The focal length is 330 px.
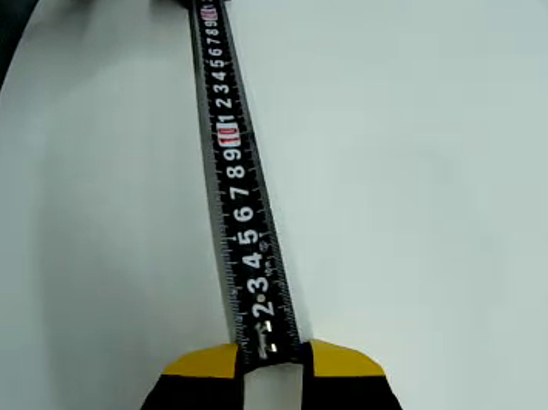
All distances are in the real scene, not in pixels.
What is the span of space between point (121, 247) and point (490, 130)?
21.1 cm

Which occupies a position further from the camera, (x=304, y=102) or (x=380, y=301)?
(x=304, y=102)

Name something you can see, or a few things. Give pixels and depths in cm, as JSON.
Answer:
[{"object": "blade", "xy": [235, 176], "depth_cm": 13.2}]

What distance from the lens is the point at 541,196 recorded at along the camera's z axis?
0.146 m

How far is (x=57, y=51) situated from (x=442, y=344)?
1.018 ft

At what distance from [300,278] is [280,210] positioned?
0.032m

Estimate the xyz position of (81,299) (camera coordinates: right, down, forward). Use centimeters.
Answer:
(-9.3, 4.8, 13.5)

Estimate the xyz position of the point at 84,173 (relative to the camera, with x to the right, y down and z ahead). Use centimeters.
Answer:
(-10.3, -1.6, 15.6)

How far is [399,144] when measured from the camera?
0.157 m

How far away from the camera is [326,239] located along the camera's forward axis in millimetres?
143

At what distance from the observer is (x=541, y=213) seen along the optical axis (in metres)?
0.143

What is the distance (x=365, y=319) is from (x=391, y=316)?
0.48 inches

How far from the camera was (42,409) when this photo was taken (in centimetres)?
11.4

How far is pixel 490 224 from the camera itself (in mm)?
143

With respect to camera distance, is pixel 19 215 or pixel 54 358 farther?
pixel 19 215

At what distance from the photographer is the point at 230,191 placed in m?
0.129

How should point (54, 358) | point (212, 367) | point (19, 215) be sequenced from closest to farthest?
point (212, 367) → point (54, 358) → point (19, 215)

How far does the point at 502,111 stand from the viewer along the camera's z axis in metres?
0.164
